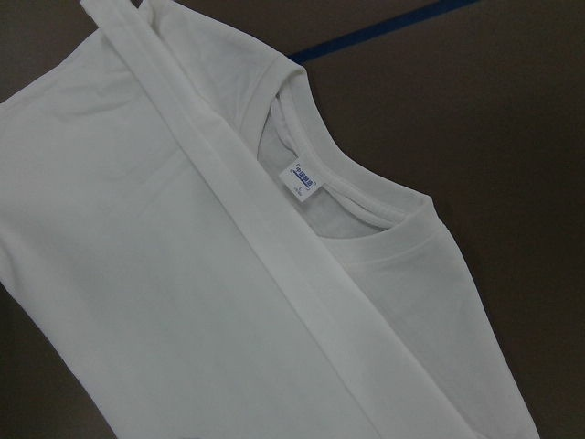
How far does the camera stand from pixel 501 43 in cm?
29.8

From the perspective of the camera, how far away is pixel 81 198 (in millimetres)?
401

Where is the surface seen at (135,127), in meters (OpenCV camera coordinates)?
(-0.146, -0.084, 0.391)

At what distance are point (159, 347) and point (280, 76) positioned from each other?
254 mm

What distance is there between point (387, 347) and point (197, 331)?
0.158 metres

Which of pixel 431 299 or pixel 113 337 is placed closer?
pixel 431 299

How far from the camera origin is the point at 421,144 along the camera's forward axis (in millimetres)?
315

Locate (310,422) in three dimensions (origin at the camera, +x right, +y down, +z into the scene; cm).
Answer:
(1.3, 15.7, 32.5)

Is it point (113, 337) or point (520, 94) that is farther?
point (113, 337)

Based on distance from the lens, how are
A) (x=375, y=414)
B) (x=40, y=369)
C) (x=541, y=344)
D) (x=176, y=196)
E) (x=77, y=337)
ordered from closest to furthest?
1. (x=541, y=344)
2. (x=375, y=414)
3. (x=176, y=196)
4. (x=77, y=337)
5. (x=40, y=369)

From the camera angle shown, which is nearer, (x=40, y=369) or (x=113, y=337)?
(x=113, y=337)

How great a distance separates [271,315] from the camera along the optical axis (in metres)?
0.340

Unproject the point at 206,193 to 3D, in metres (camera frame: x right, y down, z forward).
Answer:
(-0.075, -0.021, 0.362)

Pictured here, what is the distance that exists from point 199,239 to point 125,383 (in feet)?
0.491

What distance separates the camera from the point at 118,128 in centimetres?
39.8

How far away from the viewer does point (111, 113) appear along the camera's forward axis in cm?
40.2

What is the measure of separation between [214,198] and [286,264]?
0.277ft

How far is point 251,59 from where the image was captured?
0.354m

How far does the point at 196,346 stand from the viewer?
35.9 centimetres

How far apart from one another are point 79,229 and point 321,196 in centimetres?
23.2

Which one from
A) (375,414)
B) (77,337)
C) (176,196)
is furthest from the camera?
(77,337)

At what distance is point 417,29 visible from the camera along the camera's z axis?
12.46 inches

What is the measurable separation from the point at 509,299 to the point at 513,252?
1.29 inches
